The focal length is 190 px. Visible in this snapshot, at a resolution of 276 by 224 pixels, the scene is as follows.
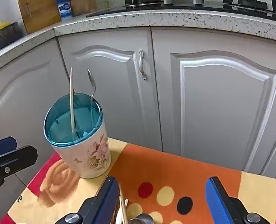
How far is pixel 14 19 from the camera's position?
0.824m

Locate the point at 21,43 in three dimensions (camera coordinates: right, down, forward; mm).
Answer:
(-435, -262, 577)

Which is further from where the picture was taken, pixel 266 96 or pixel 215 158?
pixel 215 158

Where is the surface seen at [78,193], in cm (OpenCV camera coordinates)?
(-12.6, 16.3, 35.1)

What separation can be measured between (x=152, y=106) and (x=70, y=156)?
44.0 centimetres

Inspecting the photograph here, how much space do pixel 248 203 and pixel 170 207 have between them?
0.468 feet

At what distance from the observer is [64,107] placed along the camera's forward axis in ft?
1.256

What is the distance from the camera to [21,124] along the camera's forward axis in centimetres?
67.4

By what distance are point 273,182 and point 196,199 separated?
6.51 inches

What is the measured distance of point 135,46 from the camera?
23.30 inches

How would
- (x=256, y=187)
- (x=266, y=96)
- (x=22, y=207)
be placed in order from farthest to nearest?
(x=266, y=96)
(x=22, y=207)
(x=256, y=187)

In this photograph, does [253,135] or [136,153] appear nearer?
[136,153]

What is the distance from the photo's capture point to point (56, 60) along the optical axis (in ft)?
2.538

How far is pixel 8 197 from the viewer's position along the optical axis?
616mm

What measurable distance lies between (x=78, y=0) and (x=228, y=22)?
0.904 meters

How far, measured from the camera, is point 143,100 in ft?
2.351

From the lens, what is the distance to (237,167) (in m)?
0.672

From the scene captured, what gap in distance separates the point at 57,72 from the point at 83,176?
58.2 cm

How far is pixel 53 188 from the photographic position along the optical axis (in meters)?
0.367

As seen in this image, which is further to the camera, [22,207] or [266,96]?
[266,96]

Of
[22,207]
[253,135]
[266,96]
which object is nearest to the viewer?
[22,207]

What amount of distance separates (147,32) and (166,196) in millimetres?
457

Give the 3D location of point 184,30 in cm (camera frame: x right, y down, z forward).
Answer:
(12.3, -22.9, 48.1)
